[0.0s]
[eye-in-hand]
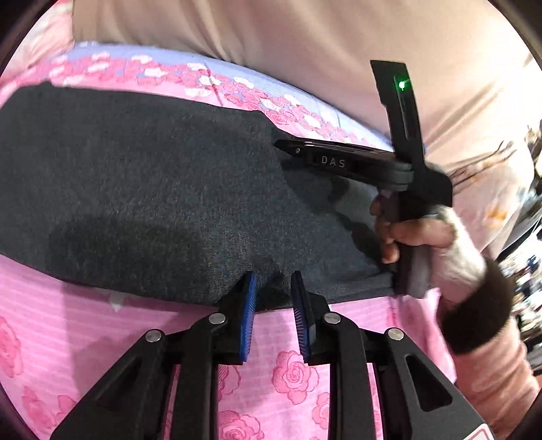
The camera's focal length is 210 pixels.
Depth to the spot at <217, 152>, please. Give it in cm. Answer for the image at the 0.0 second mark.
~14.9 cm.
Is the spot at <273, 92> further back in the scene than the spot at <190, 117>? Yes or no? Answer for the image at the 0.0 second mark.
Yes.
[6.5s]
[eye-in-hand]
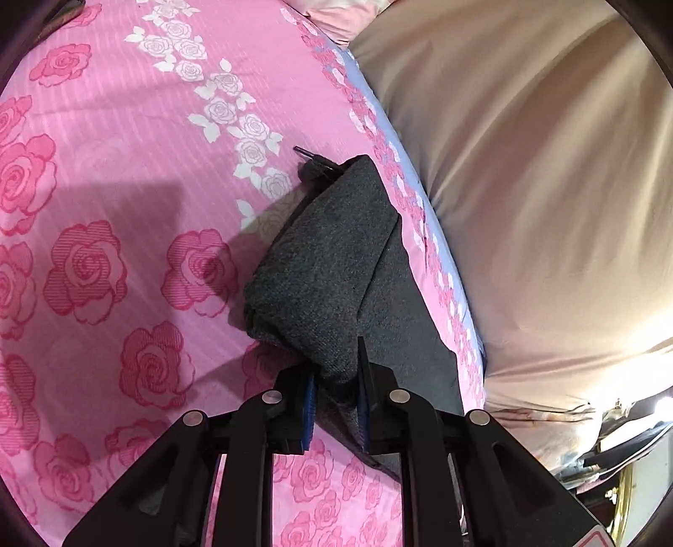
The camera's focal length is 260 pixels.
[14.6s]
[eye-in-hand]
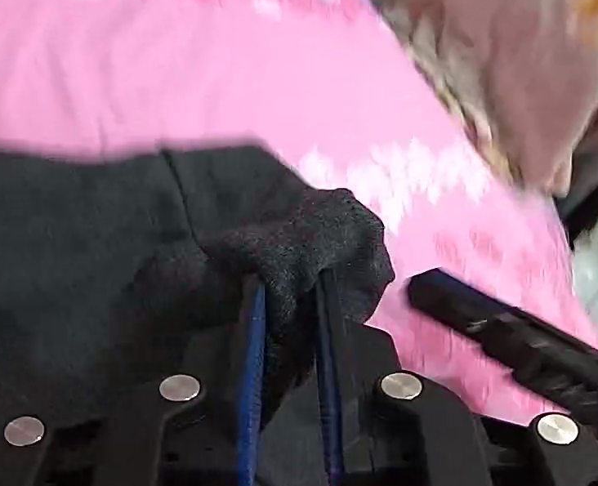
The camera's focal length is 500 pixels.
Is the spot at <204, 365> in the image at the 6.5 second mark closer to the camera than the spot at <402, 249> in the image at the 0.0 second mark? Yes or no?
Yes.
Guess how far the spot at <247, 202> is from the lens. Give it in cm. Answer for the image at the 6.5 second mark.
~12.5 cm.
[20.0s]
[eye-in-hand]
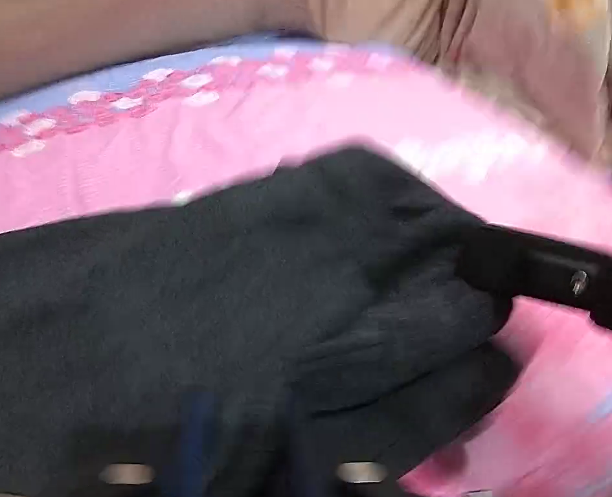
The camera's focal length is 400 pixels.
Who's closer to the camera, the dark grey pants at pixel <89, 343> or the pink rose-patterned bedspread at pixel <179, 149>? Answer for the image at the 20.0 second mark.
The dark grey pants.
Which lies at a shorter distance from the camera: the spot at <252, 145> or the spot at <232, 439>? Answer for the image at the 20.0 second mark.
The spot at <232, 439>.
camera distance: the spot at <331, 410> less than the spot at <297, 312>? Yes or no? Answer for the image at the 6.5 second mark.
No.
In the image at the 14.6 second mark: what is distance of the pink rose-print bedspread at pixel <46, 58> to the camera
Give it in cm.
~26.2 cm.
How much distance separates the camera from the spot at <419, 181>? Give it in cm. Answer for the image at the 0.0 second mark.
~11.1 cm.
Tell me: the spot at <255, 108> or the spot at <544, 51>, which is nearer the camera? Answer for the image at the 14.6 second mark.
The spot at <255, 108>.
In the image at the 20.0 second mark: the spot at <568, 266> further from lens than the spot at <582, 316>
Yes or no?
No.
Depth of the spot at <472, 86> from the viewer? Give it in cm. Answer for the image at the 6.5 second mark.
~30.3 cm.
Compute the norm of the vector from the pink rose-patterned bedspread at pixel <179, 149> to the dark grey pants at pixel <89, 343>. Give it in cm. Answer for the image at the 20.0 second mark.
~21.7 cm.
